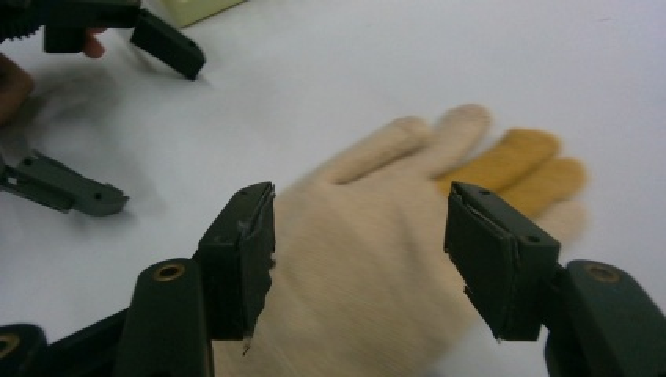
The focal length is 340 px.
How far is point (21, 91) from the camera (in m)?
0.197
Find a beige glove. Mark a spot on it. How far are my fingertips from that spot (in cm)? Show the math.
Where the fingertips would meet: pixel (359, 208), depth ≈ 11.2 cm
Beige glove: pixel (368, 311), depth ≈ 13.0 cm
Ahead = object depth - fingertip depth = 13.0 - 11.2 = 1.8 cm
Right of the fingertips ≈ 0.5 cm
Down from the fingertips ≈ 4.1 cm
Distance = √(ahead² + right² + down²) = √(1.8² + 0.5² + 4.1²) = 4.5 cm
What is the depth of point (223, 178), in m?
0.173
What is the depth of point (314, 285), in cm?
13.6
